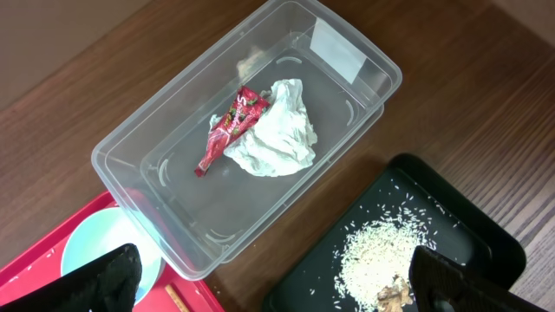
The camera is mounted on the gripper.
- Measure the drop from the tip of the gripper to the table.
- I'd estimate 11.4 in.
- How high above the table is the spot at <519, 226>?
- It's 0.0 in up.
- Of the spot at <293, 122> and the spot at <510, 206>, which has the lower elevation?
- It's the spot at <510, 206>.
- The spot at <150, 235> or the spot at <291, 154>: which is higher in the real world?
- The spot at <150, 235> is higher.
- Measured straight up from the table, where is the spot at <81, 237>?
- Its height is 1.6 in.
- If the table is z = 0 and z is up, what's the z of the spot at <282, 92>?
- Its height is 2.1 in.
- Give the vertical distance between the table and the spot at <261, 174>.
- It's 0.9 in up.
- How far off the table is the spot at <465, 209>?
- It's 0.8 in up.
